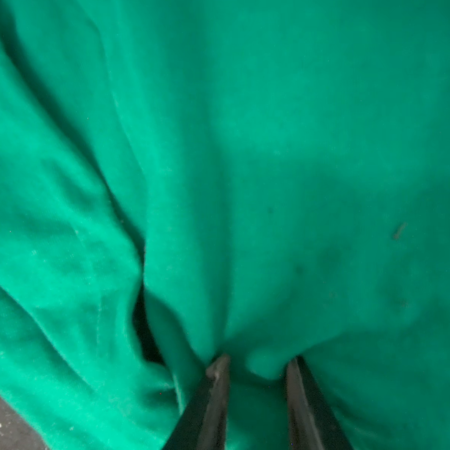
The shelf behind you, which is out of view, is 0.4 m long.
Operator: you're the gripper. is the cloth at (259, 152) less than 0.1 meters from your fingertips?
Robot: Yep.
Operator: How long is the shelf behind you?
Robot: 0.4 m.
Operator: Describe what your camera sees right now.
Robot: A green fabric fills nearly the whole view, with folds running down the left side and creases near the bottom. Two dark gripper fingertips reach in from the bottom edge and touch the fabric. A few small specks are visible on it, and a bit of dark surface shows in the bottom left corner.
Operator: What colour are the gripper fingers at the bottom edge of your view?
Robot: Dark grey-brown.
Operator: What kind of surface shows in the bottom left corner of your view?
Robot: A small patch of rough, dark greyish surface shows there.
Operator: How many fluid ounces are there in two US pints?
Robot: There are 32 US fluid ounces in two US pints.
